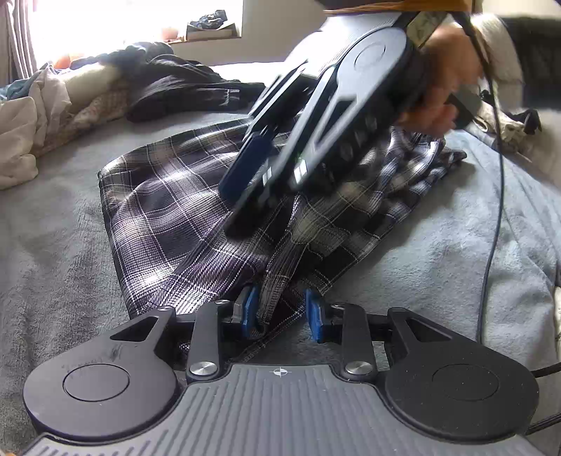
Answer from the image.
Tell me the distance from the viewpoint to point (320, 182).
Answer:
10.5 centimetres
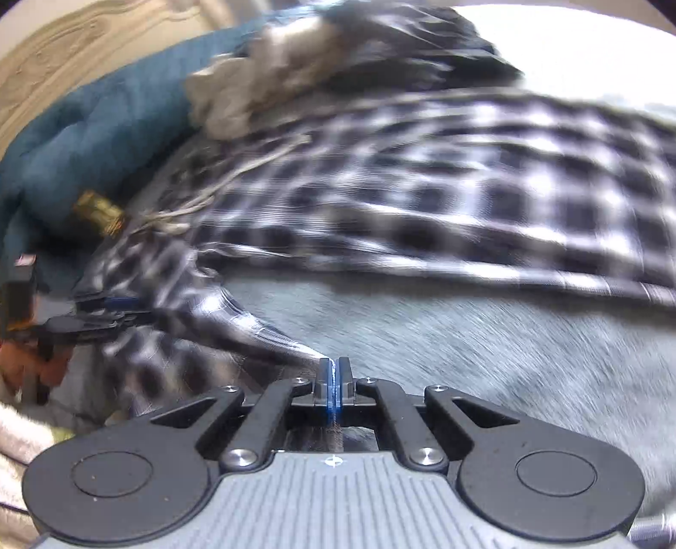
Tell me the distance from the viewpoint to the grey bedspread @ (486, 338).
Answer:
17.9 centimetres
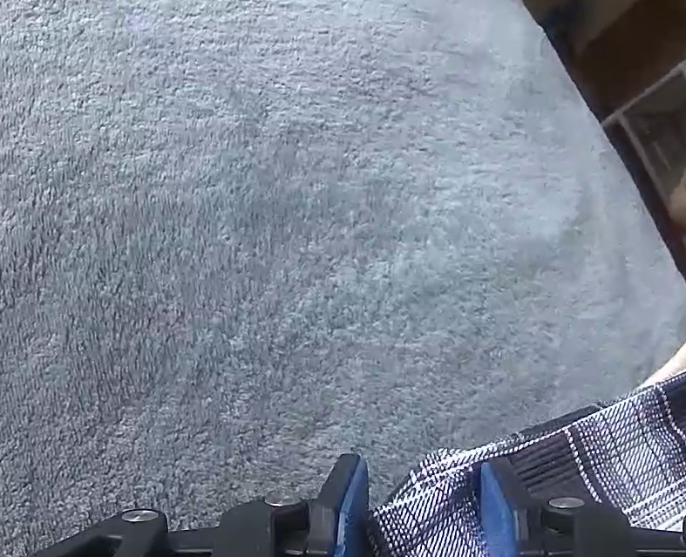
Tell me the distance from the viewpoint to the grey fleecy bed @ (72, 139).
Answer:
22.3 centimetres
